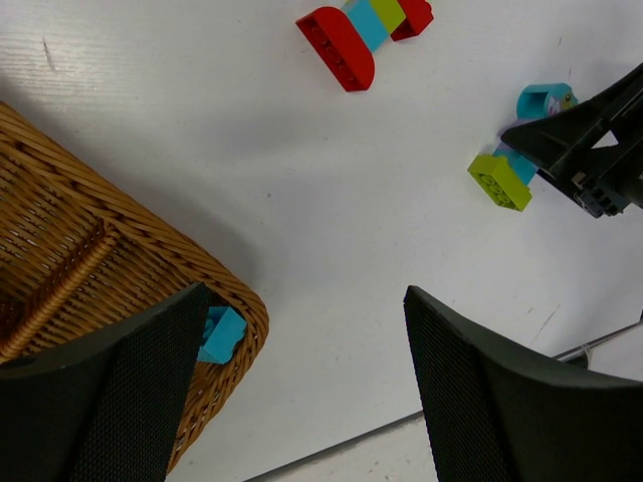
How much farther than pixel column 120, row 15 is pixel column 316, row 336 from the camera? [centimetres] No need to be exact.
13 centimeters
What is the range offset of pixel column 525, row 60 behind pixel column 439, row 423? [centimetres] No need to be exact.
27 centimeters
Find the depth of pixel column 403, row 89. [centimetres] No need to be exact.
33 centimeters
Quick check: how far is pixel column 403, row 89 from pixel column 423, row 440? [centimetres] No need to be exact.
40 centimeters
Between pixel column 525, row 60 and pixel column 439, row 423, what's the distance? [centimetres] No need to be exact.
38 centimeters
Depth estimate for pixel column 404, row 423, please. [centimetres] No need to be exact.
46 centimeters
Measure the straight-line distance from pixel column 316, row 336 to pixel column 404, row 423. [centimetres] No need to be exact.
18 centimeters
